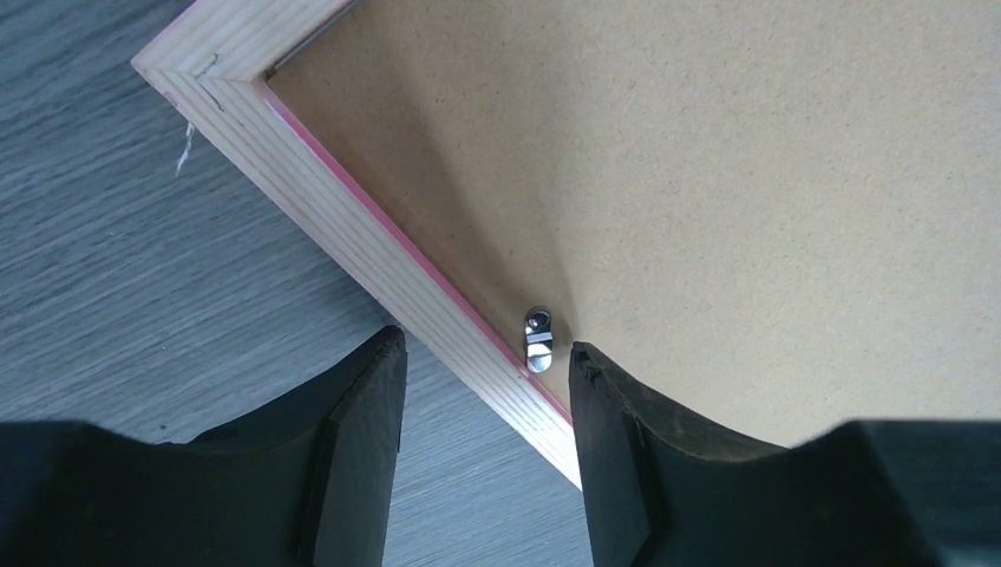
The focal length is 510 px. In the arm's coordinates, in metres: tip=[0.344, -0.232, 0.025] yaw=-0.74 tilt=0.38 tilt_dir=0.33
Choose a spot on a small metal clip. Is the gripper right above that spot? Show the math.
Small metal clip: pixel (536, 319)
Where the gripper would land: (483, 327)
Offset right in the image ≈ 0.016 m
Offset up in the image ≈ 0.001 m
Image right, in the arm's axes = (cos(yaw), sin(yaw)) = (cos(-0.74), sin(-0.74)) = (0.738, -0.674)
Image up, in the arm's axes = (-sin(yaw), cos(yaw)) = (0.674, 0.738)
Move = offset right × image right + offset up × image up = 0.016 × (0.738, -0.674) + 0.001 × (0.674, 0.738) = (0.012, -0.010) m
Goal = tip + move = (0.344, -0.232) + (0.012, -0.010) = (0.356, -0.242) m
Distance to move = √(0.012² + (-0.010)²) = 0.016 m
Lined up (within 0.02 m)? 0.016 < 0.02, so yes
